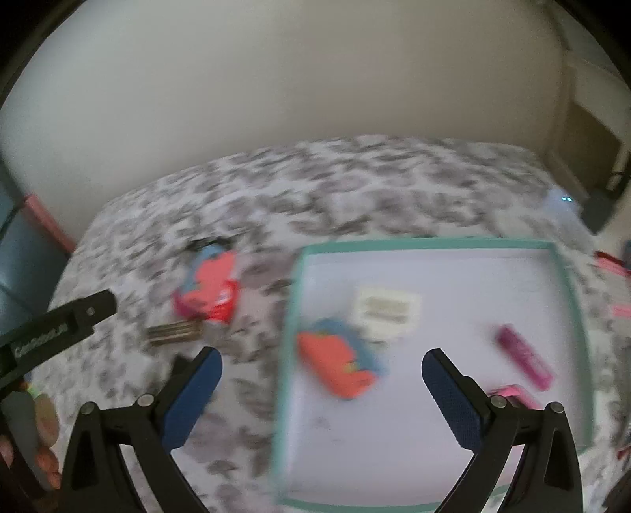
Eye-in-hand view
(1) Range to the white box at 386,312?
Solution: roughly 7 in
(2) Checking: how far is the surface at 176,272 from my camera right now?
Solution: roughly 12 in
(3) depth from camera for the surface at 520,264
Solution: roughly 8 in
